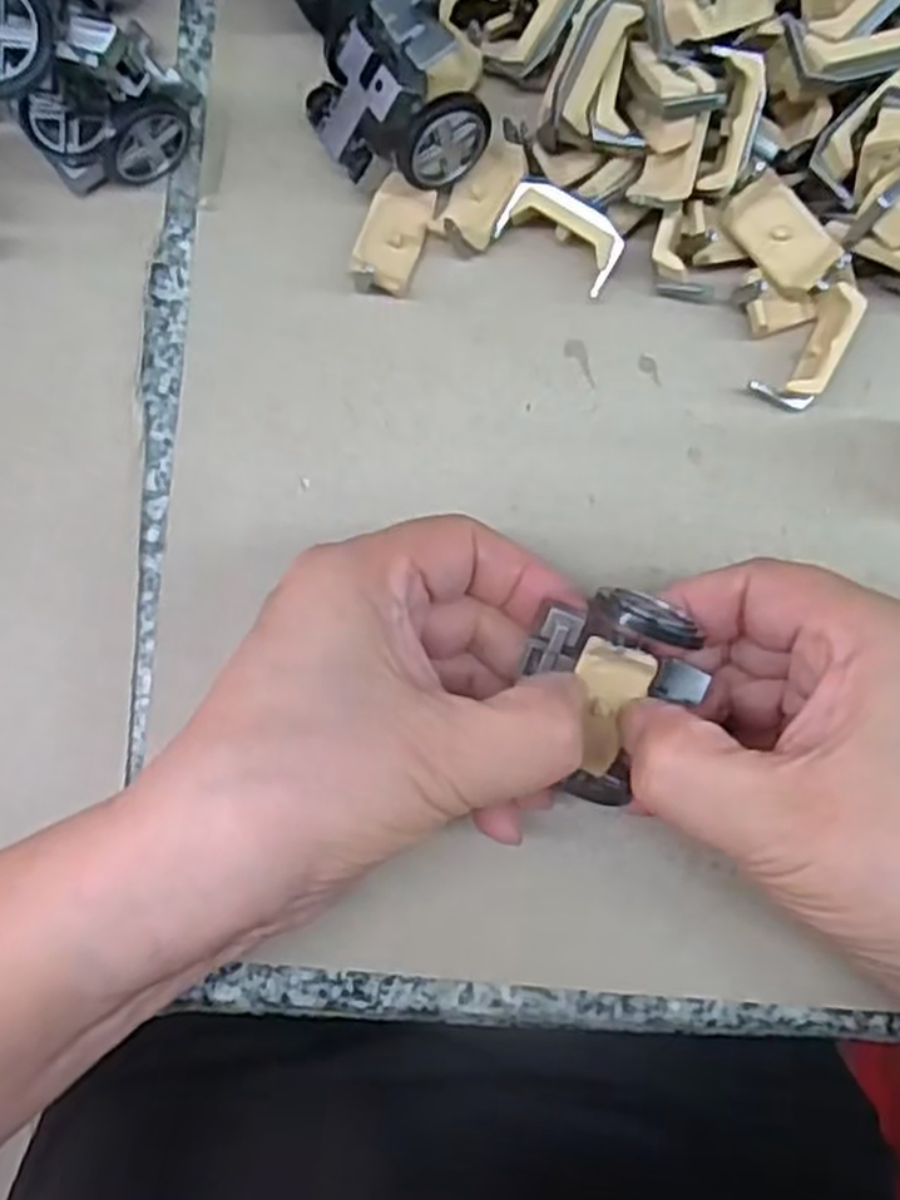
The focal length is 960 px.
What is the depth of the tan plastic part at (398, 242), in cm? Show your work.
Edge pixels: (399, 173), (356, 284)
Real size ≈ 3.4 cm
Size in the image = √((399 − 356)² + (284 − 173)²) = 119 px
Depth = focal length × real size ÷ size in the image = 960 × 3.4 ÷ 119 = 27.4 cm
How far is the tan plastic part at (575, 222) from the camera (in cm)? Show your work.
Edge pixels: (507, 202), (615, 267)
Real size ≈ 3.6 cm
Size in the image = √((615 − 507)² + (267 − 202)²) = 126 px
Depth = focal length × real size ÷ size in the image = 960 × 3.6 ÷ 126 = 27.4 cm
